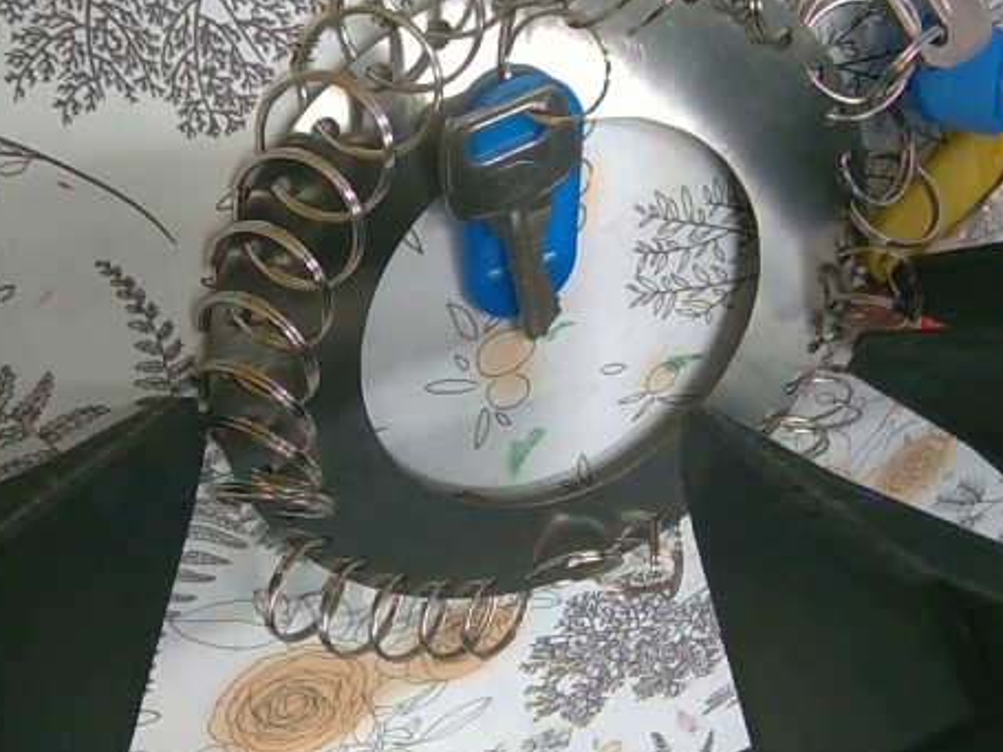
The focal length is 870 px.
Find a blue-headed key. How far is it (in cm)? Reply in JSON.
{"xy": [510, 155], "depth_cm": 14.2}
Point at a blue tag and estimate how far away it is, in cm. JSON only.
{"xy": [490, 287], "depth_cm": 15.9}
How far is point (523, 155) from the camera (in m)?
0.14
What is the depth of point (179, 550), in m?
0.14
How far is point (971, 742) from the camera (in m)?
0.07
